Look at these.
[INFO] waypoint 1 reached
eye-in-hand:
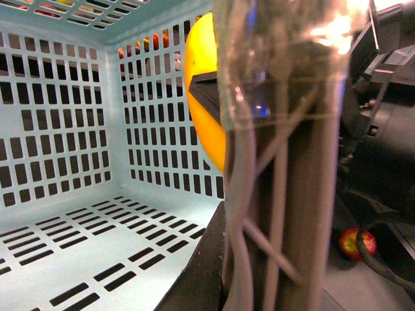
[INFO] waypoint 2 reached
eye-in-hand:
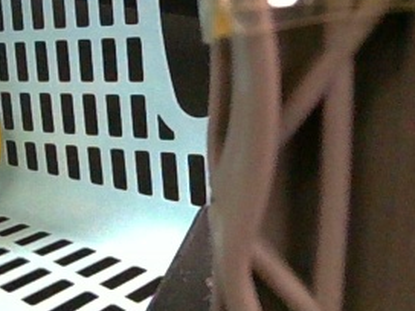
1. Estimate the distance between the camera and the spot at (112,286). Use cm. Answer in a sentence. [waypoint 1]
I'd say 18.7 centimeters.
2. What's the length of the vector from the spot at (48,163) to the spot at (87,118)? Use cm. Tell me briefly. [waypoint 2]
Straight line: 3.6 centimeters.
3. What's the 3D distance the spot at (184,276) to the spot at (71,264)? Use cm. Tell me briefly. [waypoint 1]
Straight line: 19.5 centimeters.
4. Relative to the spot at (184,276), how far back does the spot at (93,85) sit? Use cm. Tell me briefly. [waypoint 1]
Around 25.9 centimeters, I think.
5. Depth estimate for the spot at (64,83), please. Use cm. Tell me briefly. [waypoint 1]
About 29.3 centimeters.
